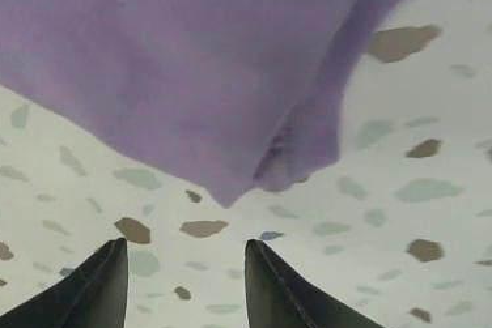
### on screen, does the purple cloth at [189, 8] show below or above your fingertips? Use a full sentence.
The purple cloth at [189, 8] appears above the fingertips in the picture.

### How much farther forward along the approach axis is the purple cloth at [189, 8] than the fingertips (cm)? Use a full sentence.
Looking down the gripper's axis, the fingertips are behind the purple cloth by 6.4 cm.

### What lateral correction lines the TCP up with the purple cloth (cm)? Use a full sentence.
The lateral shift required before the jaws line up with the purple cloth is 0.1 cm to the right.

